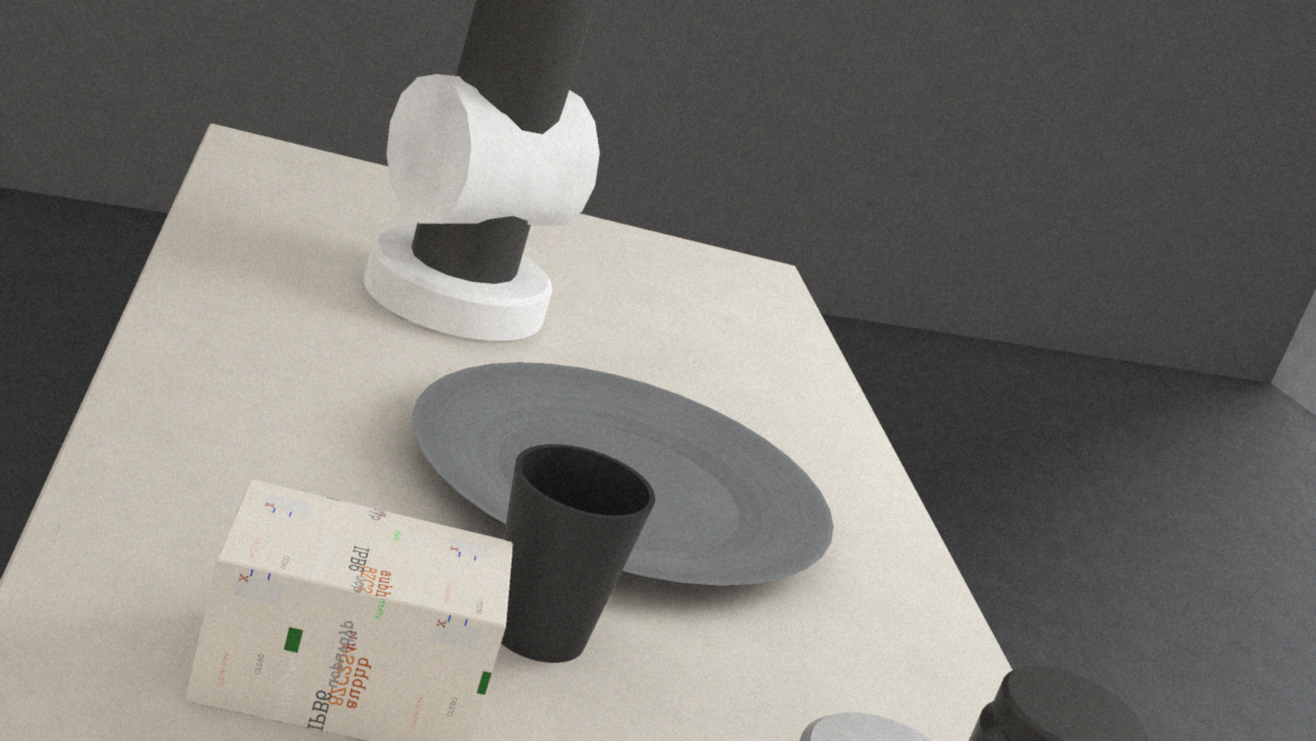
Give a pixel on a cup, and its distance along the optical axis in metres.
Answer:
(568, 545), 0.785 metres

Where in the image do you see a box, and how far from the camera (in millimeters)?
[351, 619], 698 millimeters

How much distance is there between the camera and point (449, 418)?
1006 millimetres

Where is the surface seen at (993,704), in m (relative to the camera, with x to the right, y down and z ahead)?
(0.138, 0.137, 0.678)

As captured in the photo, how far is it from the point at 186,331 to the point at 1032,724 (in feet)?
2.017

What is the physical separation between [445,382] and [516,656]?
0.268 meters

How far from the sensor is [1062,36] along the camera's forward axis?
387.1cm

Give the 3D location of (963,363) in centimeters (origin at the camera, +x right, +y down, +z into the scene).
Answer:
(73.5, -1.7, 397.9)

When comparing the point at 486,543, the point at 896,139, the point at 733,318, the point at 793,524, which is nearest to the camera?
the point at 486,543

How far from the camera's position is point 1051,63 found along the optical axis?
12.779 feet

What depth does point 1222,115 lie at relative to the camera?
4128 millimetres

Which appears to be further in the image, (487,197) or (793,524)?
(487,197)

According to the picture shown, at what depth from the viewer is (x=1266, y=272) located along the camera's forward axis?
4.415m

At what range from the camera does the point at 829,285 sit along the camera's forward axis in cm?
397.7

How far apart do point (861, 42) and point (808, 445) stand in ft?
8.796

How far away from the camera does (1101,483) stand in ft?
11.550

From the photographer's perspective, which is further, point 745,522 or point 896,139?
point 896,139

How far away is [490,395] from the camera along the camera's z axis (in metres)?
1.056

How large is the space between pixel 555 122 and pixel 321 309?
20.6cm
